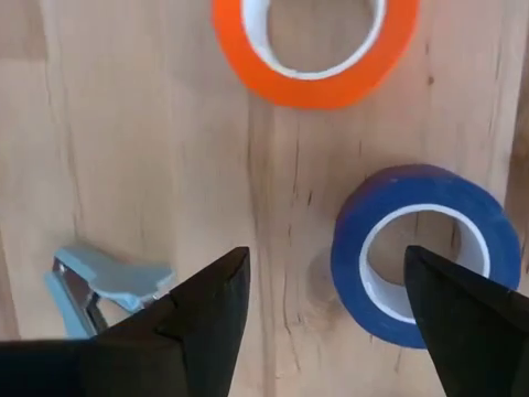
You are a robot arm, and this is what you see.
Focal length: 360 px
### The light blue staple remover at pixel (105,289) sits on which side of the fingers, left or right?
Left.

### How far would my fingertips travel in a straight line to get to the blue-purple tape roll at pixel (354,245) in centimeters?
1.3 cm.

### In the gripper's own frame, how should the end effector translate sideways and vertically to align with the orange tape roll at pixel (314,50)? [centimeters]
Left: 0.5 cm, up: 6.1 cm.

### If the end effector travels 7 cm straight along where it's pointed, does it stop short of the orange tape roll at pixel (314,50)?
No.

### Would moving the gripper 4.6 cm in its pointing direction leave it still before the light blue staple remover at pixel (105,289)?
No.

